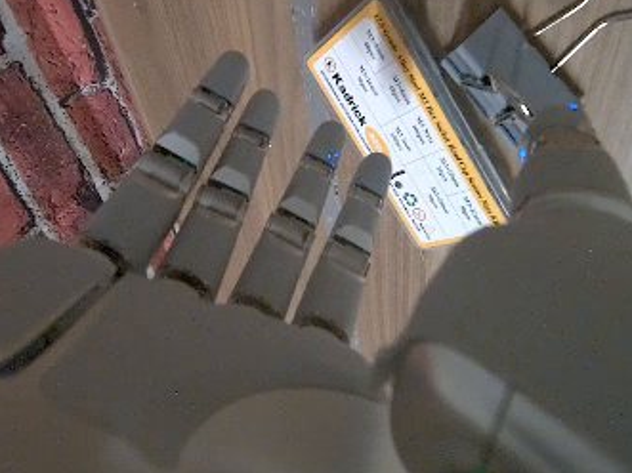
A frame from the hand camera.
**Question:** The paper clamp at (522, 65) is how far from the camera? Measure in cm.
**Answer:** 18.1 centimeters from the camera.

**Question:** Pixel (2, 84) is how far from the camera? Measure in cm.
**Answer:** 34.2 centimeters from the camera.

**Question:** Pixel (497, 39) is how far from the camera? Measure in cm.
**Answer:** 18.0 centimeters from the camera.

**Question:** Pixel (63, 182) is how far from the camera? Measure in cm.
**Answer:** 40.7 centimeters from the camera.

